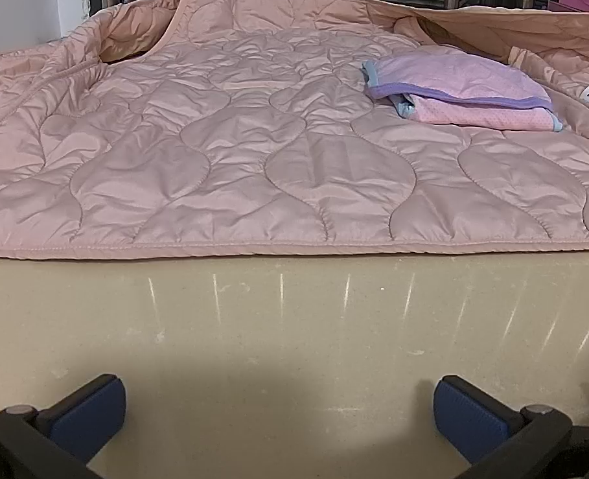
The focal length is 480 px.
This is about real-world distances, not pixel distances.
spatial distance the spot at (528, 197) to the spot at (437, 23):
0.433 metres.
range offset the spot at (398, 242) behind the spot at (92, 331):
0.044 metres.
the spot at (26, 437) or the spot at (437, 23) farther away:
The spot at (437, 23).
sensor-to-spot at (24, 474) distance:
0.068 metres.
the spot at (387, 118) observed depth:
0.356 metres.
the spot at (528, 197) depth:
0.266 metres.
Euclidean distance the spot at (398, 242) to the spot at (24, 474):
0.189 metres.
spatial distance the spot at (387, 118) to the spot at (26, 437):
0.331 metres.
